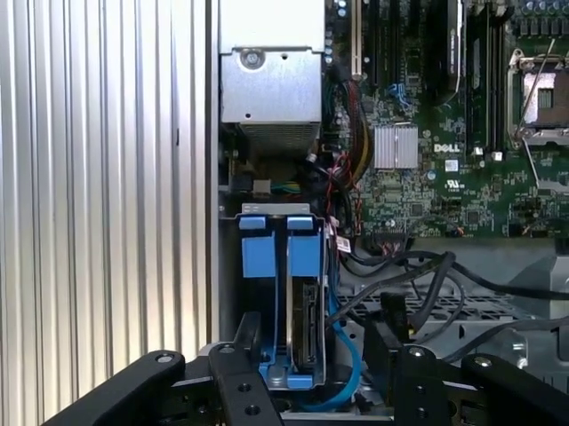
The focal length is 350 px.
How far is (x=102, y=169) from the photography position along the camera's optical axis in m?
0.376

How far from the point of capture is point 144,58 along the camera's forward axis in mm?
378

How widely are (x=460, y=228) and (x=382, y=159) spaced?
10.2cm

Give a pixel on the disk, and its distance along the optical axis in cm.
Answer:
(304,331), 23.5 cm

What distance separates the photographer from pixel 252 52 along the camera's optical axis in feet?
0.704

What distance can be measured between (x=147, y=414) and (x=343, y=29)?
14.49 inches

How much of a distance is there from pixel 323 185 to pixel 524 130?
22.2cm

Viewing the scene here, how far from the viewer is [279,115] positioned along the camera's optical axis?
215 millimetres

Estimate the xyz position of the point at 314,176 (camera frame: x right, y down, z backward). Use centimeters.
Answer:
(2.7, -3.7, -31.4)

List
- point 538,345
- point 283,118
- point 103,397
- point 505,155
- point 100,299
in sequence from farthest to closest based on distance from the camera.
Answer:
point 100,299 > point 505,155 > point 538,345 > point 283,118 > point 103,397

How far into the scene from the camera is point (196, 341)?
378 millimetres

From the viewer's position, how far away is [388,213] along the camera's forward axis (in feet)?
1.186

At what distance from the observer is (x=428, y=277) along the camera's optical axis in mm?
372

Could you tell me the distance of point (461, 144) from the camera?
0.358 metres

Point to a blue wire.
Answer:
[356,369]

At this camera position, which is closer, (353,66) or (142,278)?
(353,66)

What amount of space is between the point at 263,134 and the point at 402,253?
0.654ft

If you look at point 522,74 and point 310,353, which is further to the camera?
point 522,74

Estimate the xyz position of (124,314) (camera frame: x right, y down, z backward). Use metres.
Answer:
(-0.172, 0.105, -0.377)
